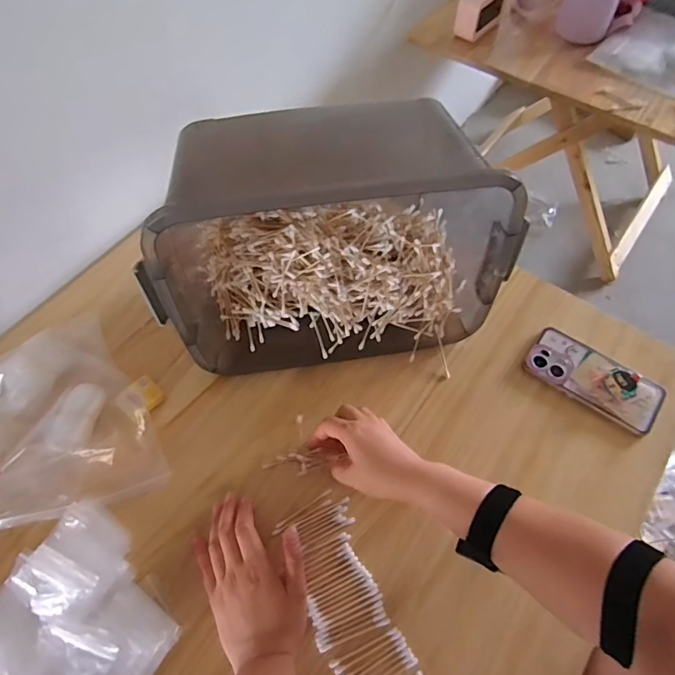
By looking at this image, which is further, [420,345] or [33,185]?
[33,185]

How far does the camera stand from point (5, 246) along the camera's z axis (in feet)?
2.220

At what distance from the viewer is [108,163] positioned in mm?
806

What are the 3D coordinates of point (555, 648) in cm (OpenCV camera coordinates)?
(20.5, 29.3, 42.7)

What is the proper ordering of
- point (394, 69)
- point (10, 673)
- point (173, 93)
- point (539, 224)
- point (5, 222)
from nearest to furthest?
point (10, 673) < point (5, 222) < point (173, 93) < point (394, 69) < point (539, 224)

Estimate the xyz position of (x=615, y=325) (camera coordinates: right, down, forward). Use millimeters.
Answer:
(371, -16, 622)

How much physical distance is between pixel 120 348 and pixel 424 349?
0.396m

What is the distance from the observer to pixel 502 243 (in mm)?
497

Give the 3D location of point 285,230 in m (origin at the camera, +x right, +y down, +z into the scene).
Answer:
(-0.064, -0.132, 0.587)

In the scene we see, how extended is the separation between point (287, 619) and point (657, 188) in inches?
69.45

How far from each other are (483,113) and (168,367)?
174.6cm

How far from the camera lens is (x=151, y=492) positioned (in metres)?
0.512

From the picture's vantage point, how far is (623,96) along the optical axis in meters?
0.947

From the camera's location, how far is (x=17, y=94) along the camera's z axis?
679 mm

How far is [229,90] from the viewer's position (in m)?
0.891

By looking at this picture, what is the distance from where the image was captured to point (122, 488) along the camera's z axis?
50.9 centimetres

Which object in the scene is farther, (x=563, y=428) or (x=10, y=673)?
(x=563, y=428)

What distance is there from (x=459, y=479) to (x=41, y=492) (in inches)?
17.54

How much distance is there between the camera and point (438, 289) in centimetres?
61.1

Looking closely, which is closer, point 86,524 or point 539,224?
point 86,524

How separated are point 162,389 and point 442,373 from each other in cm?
35.5

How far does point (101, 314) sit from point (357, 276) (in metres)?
0.350

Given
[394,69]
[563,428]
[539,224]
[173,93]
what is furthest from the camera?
[539,224]
